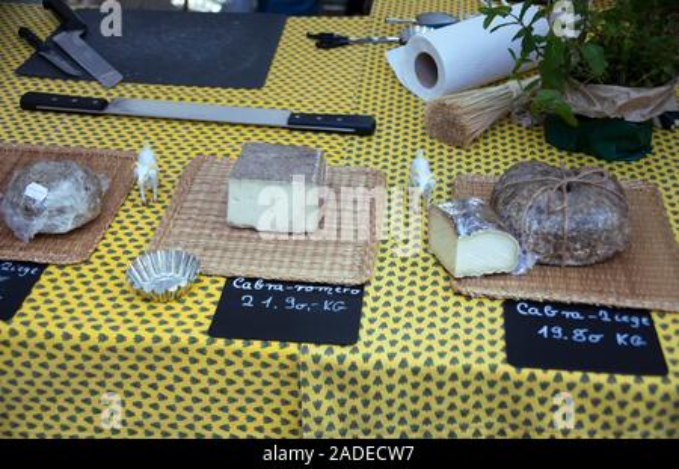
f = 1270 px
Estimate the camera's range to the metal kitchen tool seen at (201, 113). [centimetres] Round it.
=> Relative to the camera, the metal kitchen tool seen at (201, 113) sits at a depth of 195 cm.
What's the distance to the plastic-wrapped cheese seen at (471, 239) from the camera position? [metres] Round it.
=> From where the picture was taken, the plastic-wrapped cheese seen at (471, 239) is about 1.58 m away.
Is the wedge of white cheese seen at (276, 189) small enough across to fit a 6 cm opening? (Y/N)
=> N
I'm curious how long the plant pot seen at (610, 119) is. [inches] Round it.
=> The estimate for the length of the plant pot seen at (610, 119) is 7 in.
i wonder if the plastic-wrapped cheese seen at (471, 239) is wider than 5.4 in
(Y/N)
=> N
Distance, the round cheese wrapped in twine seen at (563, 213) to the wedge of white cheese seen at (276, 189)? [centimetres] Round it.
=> A straight line from the round cheese wrapped in twine seen at (563, 213) to the wedge of white cheese seen at (276, 189) would be 36 cm long.
